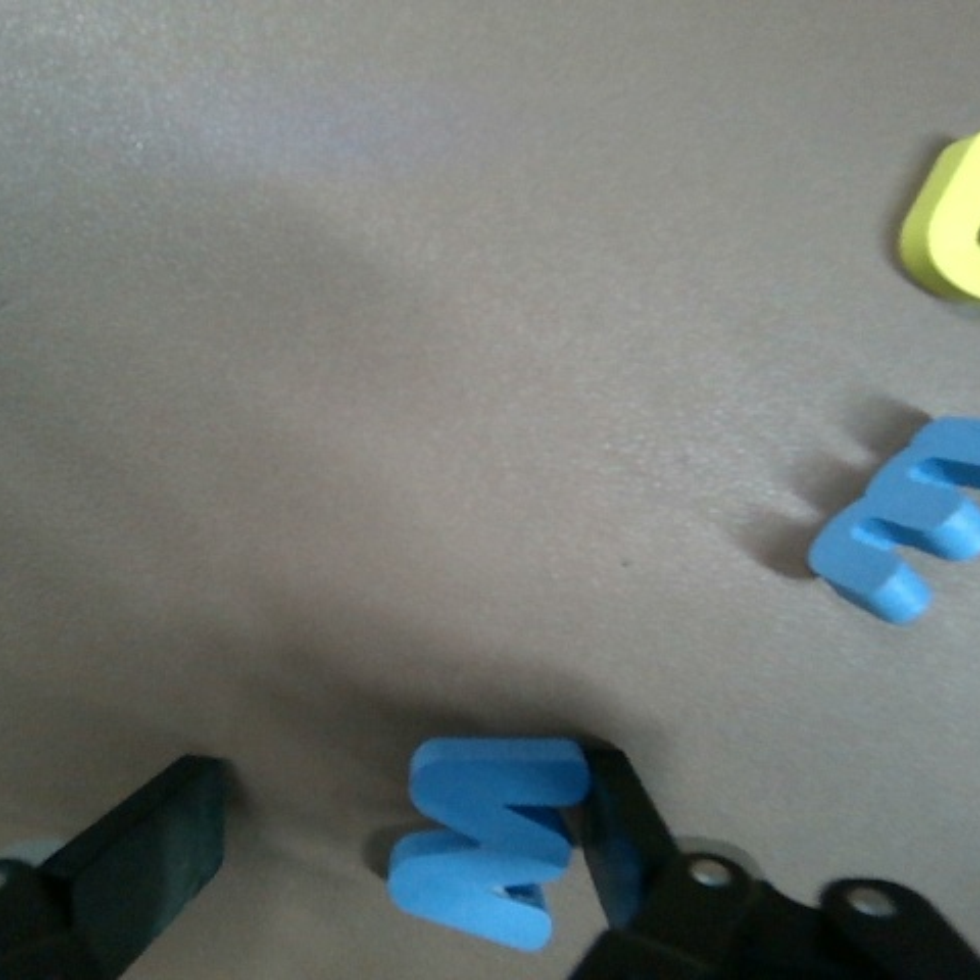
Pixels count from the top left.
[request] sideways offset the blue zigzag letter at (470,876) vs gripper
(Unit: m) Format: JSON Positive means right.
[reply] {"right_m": 0.014}
